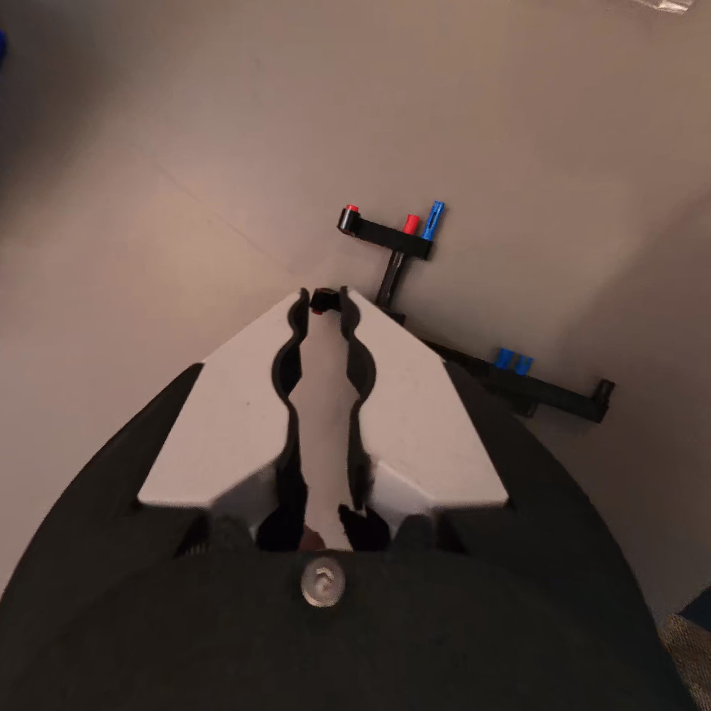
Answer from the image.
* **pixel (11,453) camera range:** 205 mm.
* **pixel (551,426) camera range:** 167 mm.
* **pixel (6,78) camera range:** 160 mm.
